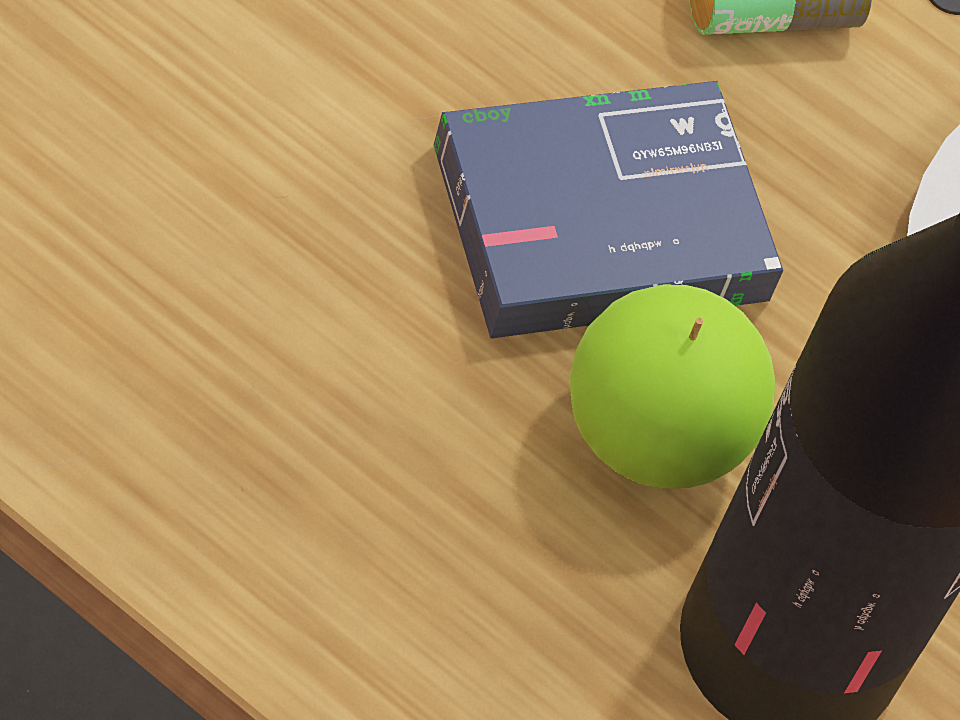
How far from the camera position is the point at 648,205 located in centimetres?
114.6

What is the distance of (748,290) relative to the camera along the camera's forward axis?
114.8 centimetres

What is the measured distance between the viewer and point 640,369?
106.6 centimetres

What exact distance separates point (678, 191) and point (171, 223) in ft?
0.583

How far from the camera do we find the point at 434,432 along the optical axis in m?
1.109

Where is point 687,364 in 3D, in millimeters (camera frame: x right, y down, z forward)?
(67, 1, 1066)

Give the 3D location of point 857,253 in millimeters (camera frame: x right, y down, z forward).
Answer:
(135, -38, 1177)

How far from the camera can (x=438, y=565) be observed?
42.63 inches

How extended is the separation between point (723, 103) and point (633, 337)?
139mm

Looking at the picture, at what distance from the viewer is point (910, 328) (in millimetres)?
899

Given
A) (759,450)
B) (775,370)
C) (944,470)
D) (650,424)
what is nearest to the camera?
(944,470)

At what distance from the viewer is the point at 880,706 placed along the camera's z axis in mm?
1065

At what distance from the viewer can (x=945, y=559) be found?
965mm

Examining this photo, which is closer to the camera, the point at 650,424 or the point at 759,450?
the point at 759,450

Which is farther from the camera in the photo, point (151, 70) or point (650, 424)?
point (151, 70)

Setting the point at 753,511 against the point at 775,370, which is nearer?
the point at 753,511

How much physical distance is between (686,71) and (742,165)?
0.061 meters

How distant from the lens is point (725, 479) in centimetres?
111.9

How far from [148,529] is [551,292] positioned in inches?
6.36

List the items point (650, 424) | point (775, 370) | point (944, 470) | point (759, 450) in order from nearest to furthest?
point (944, 470) → point (759, 450) → point (650, 424) → point (775, 370)

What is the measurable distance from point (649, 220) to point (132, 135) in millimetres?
184

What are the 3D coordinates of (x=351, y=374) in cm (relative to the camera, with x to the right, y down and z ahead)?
(-4.4, 0.5, 111.6)

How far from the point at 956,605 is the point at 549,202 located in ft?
0.645
